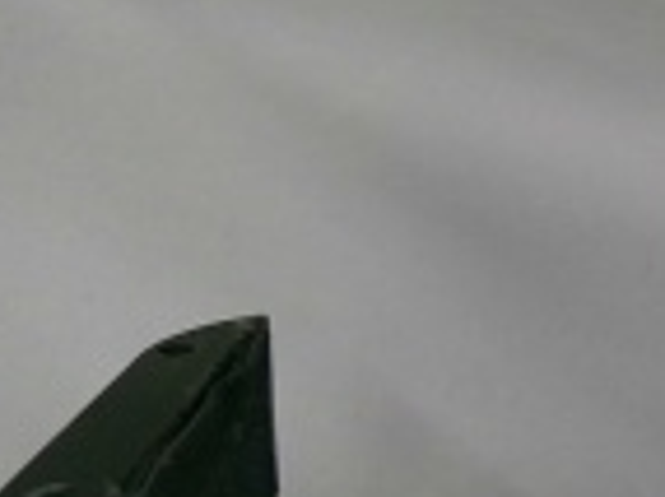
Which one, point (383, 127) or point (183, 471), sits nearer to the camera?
point (183, 471)

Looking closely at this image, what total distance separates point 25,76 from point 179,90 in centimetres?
2.7

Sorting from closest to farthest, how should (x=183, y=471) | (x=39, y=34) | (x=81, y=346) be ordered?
(x=183, y=471)
(x=81, y=346)
(x=39, y=34)

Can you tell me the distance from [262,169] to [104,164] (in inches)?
1.00

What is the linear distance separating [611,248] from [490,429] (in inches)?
1.41

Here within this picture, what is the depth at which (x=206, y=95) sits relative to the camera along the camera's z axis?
179 millimetres

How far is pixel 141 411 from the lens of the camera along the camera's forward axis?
7.8cm

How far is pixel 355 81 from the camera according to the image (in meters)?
0.18

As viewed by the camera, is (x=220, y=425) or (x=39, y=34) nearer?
(x=220, y=425)

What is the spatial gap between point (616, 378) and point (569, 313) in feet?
0.04

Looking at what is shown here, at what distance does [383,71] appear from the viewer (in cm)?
17.8

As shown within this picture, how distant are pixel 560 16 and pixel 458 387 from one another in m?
0.08

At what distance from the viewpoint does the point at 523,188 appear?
16.1 cm

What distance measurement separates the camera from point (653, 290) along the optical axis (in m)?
0.15

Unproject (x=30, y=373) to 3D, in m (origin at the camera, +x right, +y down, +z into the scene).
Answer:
(-0.042, 0.018, 0.154)

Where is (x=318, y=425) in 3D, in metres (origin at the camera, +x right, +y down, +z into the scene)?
(-0.001, 0.025, 0.143)

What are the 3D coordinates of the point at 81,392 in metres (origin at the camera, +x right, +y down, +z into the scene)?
(-0.035, 0.021, 0.151)

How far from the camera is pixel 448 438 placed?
0.456 feet

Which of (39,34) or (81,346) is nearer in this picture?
(81,346)

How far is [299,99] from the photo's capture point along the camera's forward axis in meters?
0.18

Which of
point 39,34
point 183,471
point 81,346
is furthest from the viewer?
point 39,34

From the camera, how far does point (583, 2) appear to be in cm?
18.1
